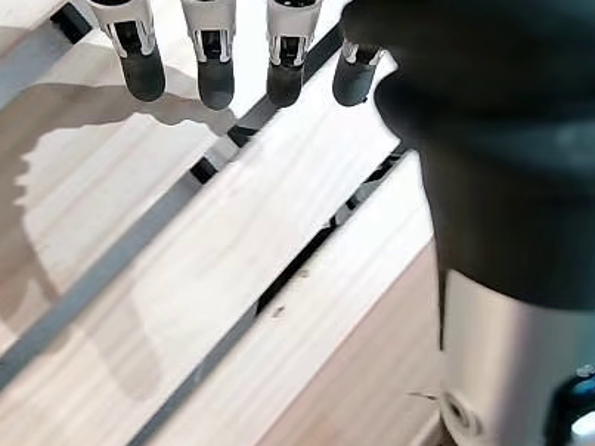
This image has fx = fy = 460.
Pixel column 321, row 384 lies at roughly 0.26m from the camera.
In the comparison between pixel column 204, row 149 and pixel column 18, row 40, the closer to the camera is pixel column 18, row 40.
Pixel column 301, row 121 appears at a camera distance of 0.23m.
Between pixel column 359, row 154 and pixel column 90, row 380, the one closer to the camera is pixel column 90, row 380.
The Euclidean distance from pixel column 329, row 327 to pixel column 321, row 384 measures 0.03m.
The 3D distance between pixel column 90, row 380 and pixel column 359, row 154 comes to 0.17m.
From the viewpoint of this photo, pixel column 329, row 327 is 0.27m away.
